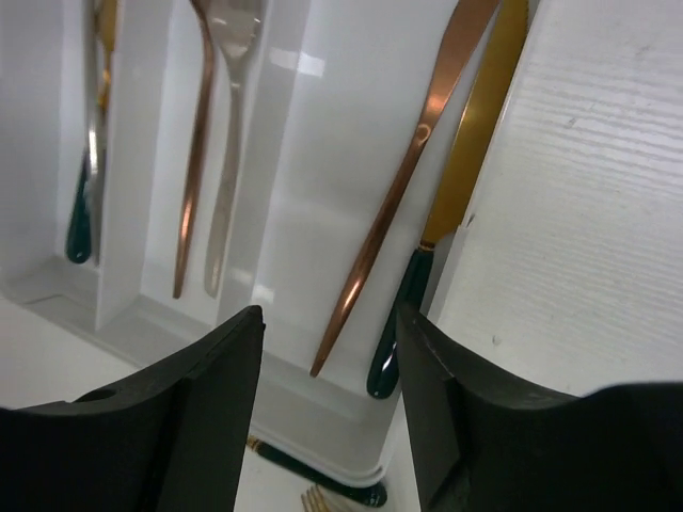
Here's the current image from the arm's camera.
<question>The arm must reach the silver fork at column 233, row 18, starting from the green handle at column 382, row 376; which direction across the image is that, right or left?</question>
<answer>left</answer>
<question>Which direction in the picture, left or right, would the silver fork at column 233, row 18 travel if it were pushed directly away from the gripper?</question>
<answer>left</answer>
